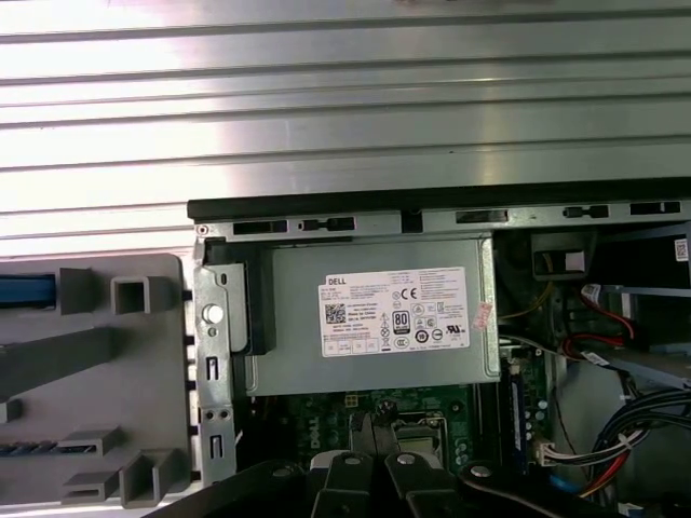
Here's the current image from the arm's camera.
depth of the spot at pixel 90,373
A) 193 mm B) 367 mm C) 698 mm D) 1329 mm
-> B)
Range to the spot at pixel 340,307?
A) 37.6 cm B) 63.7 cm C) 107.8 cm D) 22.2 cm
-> D)
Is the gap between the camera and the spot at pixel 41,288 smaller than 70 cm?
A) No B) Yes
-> B)
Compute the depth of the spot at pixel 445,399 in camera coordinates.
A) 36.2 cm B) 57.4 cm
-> A)
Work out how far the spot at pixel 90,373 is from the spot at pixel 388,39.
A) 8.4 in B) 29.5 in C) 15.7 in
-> C)
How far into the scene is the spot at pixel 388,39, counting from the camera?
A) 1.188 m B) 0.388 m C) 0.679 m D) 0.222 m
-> B)
